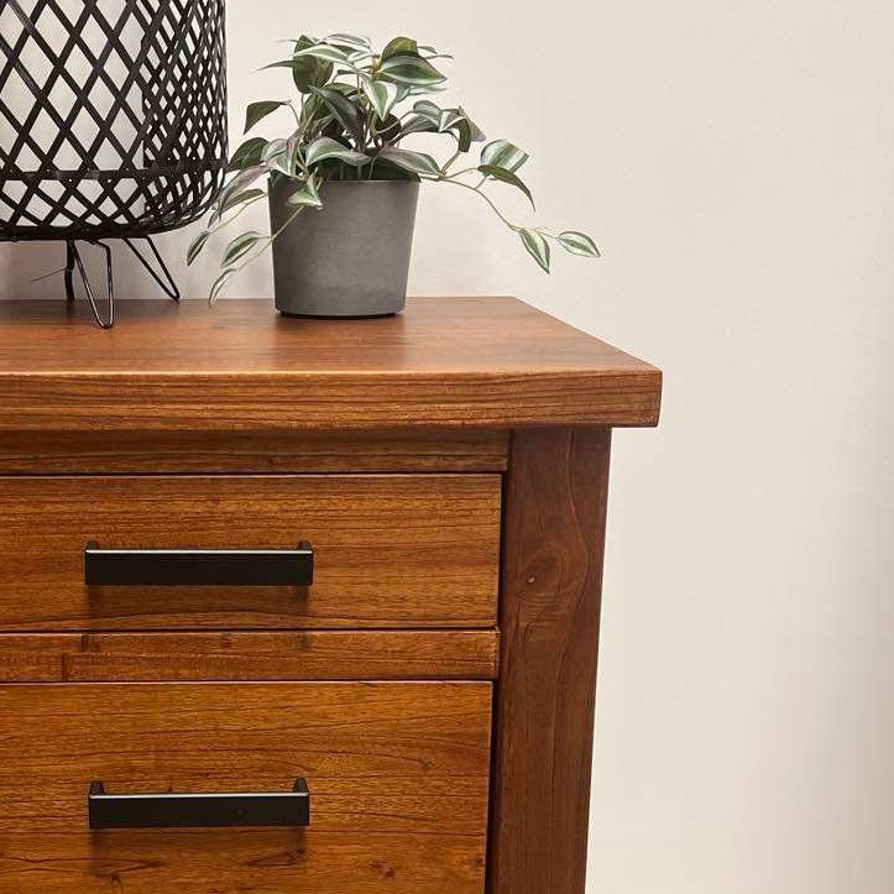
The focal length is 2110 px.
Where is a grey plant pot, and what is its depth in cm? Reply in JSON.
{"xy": [344, 249], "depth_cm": 144.5}
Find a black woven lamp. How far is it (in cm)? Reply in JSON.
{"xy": [63, 43], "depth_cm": 144.4}
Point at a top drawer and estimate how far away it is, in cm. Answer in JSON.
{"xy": [197, 552], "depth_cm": 127.4}
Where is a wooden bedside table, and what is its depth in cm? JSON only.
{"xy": [198, 743], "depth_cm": 131.0}
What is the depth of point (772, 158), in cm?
163.6
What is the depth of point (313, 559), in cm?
127.8
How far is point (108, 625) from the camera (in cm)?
129.0
